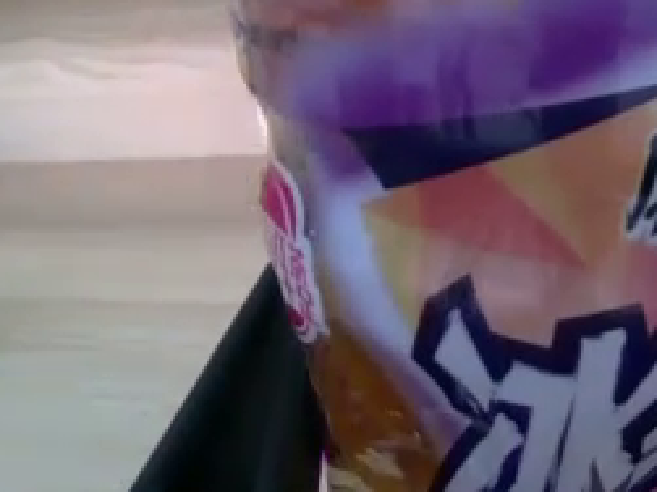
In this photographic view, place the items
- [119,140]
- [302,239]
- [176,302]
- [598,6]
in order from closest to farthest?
1. [598,6]
2. [302,239]
3. [176,302]
4. [119,140]

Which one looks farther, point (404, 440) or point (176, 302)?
point (176, 302)

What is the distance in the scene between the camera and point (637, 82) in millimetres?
63

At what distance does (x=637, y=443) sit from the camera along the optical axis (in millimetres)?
76

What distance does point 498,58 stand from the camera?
0.06 meters

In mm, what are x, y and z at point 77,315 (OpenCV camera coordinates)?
(-133, 38, 486)

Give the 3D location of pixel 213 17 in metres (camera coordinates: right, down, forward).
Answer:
(-0.079, -0.162, 0.634)

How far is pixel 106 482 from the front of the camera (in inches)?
13.54

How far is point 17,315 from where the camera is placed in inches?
19.71

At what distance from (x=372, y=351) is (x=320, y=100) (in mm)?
24

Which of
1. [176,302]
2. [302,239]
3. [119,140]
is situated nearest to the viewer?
[302,239]

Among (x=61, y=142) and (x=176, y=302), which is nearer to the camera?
(x=176, y=302)

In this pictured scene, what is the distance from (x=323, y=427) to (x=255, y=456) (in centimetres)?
1.0

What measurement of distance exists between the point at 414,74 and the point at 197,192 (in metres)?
0.57

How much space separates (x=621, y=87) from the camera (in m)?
0.06

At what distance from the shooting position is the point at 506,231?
0.225 feet

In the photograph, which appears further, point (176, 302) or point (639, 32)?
point (176, 302)

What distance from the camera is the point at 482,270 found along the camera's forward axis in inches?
2.77

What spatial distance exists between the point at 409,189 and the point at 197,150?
63.8 cm

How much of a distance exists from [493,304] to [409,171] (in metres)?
0.01

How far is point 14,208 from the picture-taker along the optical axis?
0.67 metres

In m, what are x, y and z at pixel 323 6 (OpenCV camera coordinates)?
(0.000, -0.019, 0.068)
